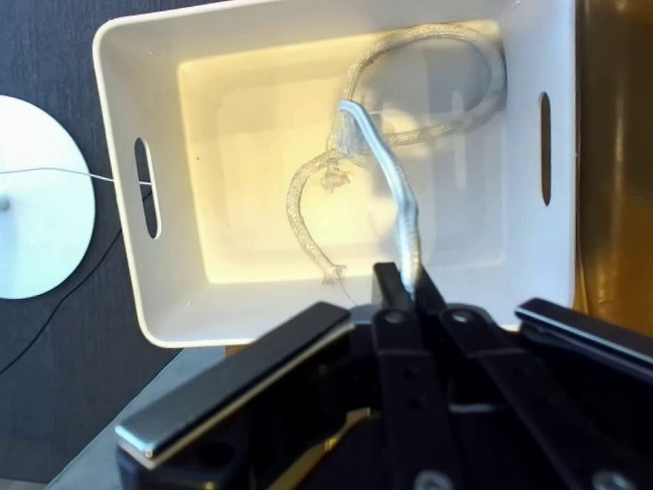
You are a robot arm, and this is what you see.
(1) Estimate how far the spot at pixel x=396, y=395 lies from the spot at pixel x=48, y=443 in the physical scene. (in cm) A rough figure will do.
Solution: 177
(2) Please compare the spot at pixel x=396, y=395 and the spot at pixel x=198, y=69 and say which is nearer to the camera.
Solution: spot at pixel x=396, y=395
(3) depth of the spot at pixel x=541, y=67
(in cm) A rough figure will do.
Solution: 43
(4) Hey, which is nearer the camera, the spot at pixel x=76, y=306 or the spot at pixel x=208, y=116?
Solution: spot at pixel x=208, y=116
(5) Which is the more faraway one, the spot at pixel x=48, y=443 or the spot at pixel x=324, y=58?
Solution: spot at pixel x=48, y=443
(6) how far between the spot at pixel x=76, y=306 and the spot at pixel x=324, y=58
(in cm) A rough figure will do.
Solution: 120
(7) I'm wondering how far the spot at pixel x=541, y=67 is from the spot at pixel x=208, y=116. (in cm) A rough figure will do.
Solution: 35
